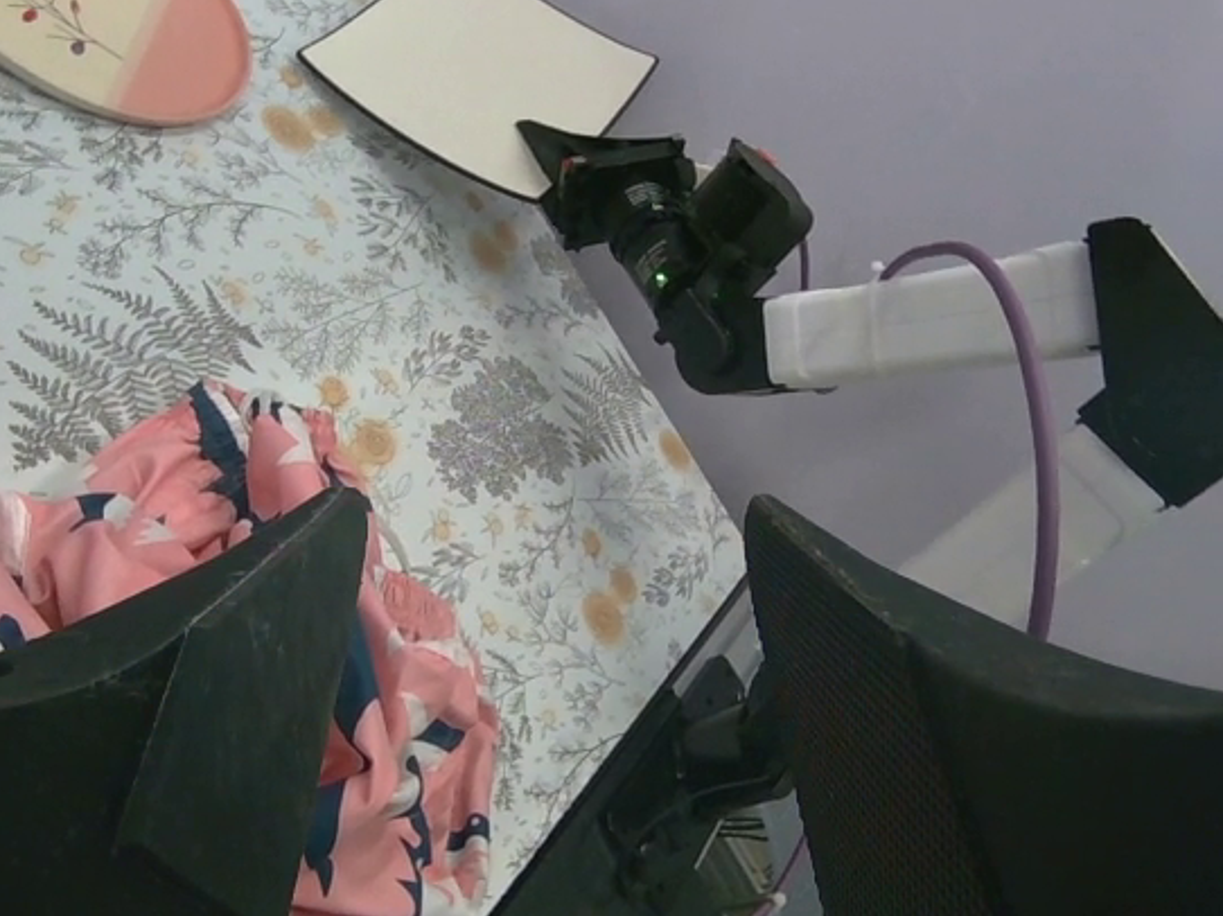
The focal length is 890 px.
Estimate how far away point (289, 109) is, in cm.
62.7
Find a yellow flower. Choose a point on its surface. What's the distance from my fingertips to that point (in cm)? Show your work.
Where the fingertips would meet: at (547, 512), depth ≈ 14.9 cm
Yellow flower: at (285, 125), depth ≈ 61.5 cm
Forward = object depth - fingertip depth = 61.5 - 14.9 = 46.6 cm
Right of the fingertips ≈ -18.7 cm
Down from the fingertips ≈ -21.3 cm
Distance = sqrt(forward^2 + right^2 + down^2) = sqrt(46.6^2 + (-18.7)^2 + (-21.3)^2) = 54.5 cm
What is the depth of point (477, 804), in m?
0.420
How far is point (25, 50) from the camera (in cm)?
47.6
